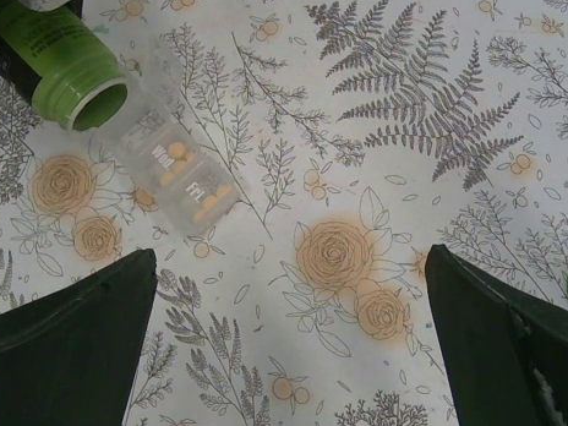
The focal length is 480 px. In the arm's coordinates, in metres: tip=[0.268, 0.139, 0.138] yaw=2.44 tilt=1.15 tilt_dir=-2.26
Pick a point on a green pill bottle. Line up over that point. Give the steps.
Green pill bottle: at (56, 64)
Where the gripper would land: (303, 293)
Error right in the image ≈ -0.113 m
Error up in the image ≈ 0.100 m
Image right, in the arm's axes = (cos(yaw), sin(yaw)) = (cos(2.44), sin(2.44)) = (-0.764, 0.645)
Image up, in the arm's axes = (-sin(yaw), cos(yaw)) = (-0.645, -0.764)
Move = error right · image right + error up · image up = -0.113 · (-0.764, 0.645) + 0.100 · (-0.645, -0.764) = (0.022, -0.149) m
New position = tip + move = (0.268, 0.139) + (0.022, -0.149) = (0.290, -0.010) m
Length of the move = √(0.022² + (-0.149)²) = 0.151 m
Lined up to begin with (within 0.02 m)? 0.151 ≥ 0.02, so no
